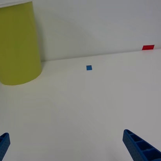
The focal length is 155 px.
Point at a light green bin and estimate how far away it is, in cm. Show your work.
Position in the image: (10, 44)
Edges: (0, 7), (14, 85)
Span in pixels = √((14 - 0)² + (85 - 7)²) = 79 px
Actual span ≈ 22.9 cm
Depth = focal length × actual span / span in pixels = 155 × 22.9 / 79 = 44.9 cm
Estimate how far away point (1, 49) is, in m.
0.426
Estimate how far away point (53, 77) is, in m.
0.518
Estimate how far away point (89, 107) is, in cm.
37.1
